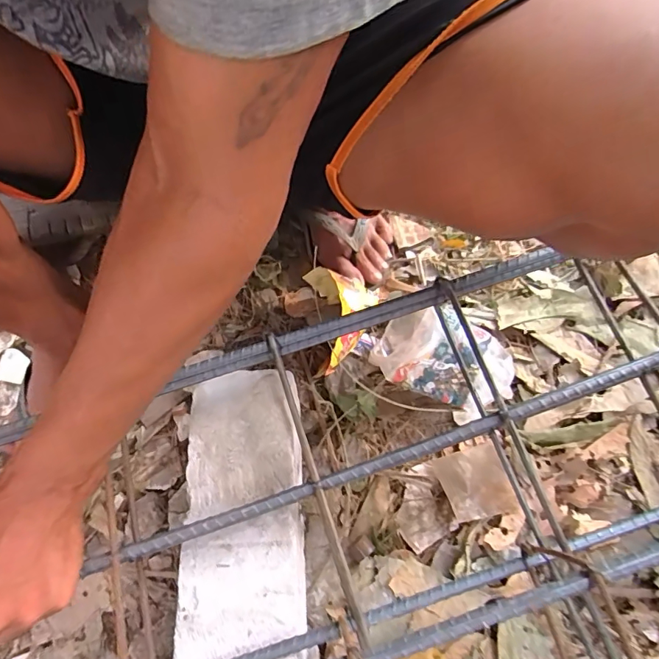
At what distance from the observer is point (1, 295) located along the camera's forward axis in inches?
13.45

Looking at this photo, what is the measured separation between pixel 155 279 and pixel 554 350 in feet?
1.51

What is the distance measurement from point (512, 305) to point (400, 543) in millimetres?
307

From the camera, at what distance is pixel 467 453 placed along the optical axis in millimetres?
470

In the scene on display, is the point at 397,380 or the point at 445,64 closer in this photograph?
the point at 445,64

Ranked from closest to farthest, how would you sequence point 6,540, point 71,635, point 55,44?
point 55,44 → point 6,540 → point 71,635

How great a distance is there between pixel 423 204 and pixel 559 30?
116 mm

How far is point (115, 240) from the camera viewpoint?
257 mm

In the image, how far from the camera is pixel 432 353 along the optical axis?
0.52m

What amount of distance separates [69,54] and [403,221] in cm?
45.1

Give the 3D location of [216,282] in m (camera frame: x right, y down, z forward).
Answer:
(-0.063, -0.025, 0.243)

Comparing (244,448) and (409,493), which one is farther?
(409,493)

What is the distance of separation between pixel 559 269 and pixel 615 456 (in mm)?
252

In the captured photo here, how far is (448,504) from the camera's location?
0.44m

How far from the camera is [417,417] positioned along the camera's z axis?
1.678 ft

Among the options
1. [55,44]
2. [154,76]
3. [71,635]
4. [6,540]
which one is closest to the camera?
[154,76]

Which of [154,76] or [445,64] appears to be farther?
[445,64]

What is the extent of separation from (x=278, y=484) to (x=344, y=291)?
9.28 inches

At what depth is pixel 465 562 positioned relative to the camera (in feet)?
1.36

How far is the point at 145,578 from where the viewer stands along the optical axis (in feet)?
1.40

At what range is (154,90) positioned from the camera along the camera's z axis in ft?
0.68

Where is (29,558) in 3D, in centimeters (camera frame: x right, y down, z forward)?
(-20.8, 15.9, 28.0)

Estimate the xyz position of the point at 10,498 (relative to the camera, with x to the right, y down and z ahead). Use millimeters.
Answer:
(-220, 117, 282)
